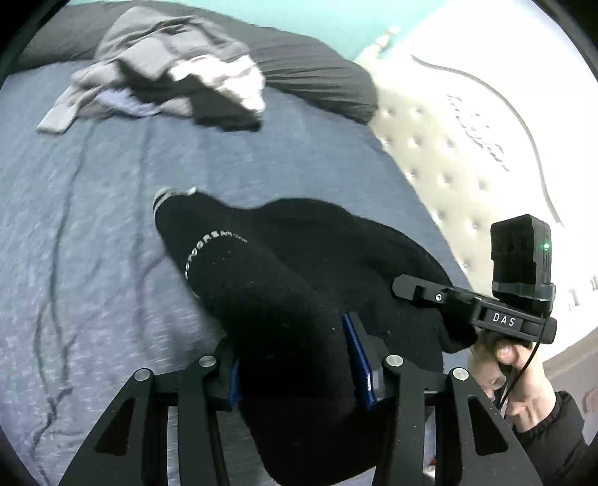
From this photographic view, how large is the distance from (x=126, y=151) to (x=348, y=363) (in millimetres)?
368

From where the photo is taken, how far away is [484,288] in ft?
1.934

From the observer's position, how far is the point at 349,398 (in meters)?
0.076

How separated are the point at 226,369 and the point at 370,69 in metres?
1.261

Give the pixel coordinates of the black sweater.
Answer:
[299, 306]

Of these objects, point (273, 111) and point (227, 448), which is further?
point (273, 111)

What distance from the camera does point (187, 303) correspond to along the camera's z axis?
0.216 m

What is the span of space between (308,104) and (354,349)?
85.8 cm

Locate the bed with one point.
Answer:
(93,224)

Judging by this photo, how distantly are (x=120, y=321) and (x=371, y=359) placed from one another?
21.5 centimetres

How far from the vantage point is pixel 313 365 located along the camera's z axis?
3.35 inches

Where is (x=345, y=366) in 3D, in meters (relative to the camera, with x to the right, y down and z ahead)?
(0.018, 0.044, 0.084)

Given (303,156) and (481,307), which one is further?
(303,156)

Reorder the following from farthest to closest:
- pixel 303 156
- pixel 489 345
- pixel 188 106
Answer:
pixel 303 156
pixel 188 106
pixel 489 345

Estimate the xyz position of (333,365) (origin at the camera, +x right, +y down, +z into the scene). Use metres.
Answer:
(0.013, 0.043, 0.084)

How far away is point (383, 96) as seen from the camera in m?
0.791

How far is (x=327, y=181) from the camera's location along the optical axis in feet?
1.634

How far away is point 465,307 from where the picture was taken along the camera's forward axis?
12.7 cm

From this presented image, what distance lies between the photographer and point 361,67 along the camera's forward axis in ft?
2.419
